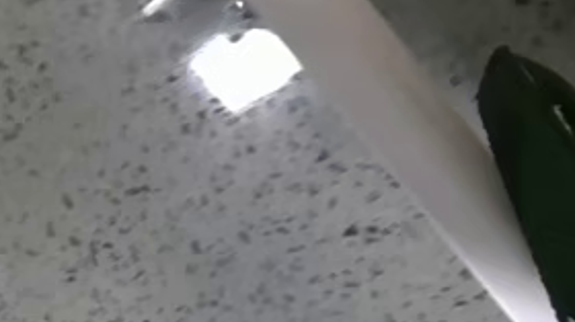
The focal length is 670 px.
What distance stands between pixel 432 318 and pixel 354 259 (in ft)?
0.082

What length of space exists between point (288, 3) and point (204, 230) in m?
0.089

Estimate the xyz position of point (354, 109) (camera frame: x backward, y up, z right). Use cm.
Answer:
(-11.2, 0.9, 1.0)

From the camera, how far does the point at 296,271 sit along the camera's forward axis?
0.179 m

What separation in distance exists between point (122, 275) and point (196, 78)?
0.230ft

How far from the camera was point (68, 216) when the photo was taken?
0.607 ft

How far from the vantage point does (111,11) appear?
15.0cm

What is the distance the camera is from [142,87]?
0.522 feet

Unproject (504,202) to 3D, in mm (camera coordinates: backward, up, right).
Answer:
(-117, -6, 35)

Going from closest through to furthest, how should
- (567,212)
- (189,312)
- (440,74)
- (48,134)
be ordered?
(567,212), (440,74), (48,134), (189,312)

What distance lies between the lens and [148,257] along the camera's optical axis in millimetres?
187

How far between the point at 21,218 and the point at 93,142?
40 millimetres

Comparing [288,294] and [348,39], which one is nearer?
[348,39]

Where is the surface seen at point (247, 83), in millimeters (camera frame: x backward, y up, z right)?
(-154, 18, -10)

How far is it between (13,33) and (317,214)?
0.088 meters

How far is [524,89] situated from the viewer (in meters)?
0.111

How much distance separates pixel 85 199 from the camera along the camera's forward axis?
7.11 inches

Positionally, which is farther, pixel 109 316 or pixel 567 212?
pixel 109 316

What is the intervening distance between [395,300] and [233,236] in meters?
0.044

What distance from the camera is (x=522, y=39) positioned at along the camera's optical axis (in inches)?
5.46

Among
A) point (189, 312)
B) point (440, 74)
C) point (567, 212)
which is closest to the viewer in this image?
point (567, 212)

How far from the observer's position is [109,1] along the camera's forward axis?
5.86 inches

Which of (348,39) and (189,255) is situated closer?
(348,39)
